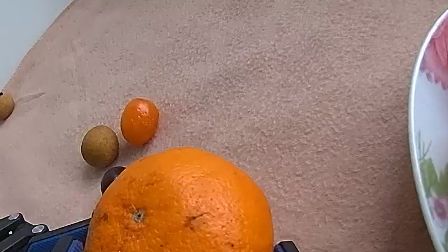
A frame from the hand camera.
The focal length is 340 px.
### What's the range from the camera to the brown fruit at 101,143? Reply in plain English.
Along the camera's viewing axis, the brown fruit at 101,143 is 8.5 in out.

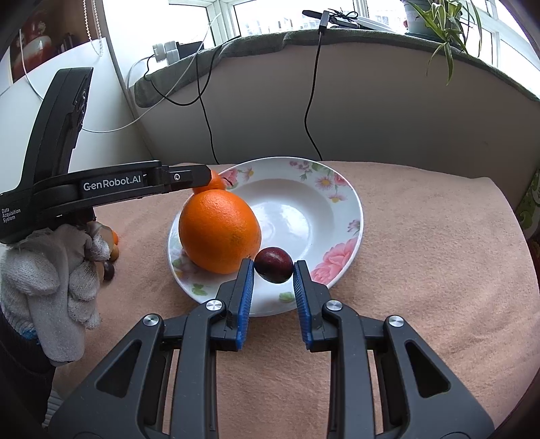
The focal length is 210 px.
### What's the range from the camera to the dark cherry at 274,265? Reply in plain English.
Along the camera's viewing axis, the dark cherry at 274,265 is 4.5 in out.

